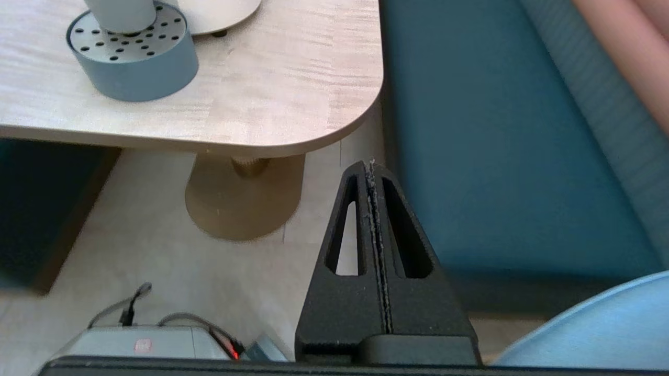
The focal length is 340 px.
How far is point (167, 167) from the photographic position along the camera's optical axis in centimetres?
119.4

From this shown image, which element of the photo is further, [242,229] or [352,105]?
[242,229]

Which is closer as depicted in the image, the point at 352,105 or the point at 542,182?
the point at 352,105

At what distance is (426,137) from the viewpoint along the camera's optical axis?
768 mm

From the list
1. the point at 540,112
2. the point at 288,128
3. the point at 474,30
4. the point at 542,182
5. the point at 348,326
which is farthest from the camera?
the point at 474,30

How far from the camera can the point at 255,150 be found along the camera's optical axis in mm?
341

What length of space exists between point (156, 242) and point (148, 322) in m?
0.242

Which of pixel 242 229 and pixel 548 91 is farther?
pixel 242 229

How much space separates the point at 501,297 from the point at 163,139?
77.1cm

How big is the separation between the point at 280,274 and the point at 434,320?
3.199 ft

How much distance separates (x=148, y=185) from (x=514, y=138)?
1136 mm

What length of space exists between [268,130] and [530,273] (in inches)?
23.12

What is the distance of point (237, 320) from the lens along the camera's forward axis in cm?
93.0

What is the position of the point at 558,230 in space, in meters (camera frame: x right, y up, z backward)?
(0.450, -0.085, -0.667)

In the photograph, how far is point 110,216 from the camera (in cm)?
108.4

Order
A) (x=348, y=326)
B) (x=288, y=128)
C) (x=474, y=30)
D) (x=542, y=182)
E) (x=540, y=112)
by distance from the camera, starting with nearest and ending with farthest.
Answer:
(x=348, y=326), (x=288, y=128), (x=542, y=182), (x=540, y=112), (x=474, y=30)

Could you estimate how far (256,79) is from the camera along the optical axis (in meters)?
0.396

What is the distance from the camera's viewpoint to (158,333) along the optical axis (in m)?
0.694

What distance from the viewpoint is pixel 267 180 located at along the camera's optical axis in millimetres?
1154

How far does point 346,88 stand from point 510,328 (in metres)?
0.871

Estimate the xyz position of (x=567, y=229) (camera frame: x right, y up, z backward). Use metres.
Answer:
(0.472, -0.085, -0.670)

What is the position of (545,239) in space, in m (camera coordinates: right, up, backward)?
(0.417, -0.101, -0.655)

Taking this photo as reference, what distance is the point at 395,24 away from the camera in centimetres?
101.9
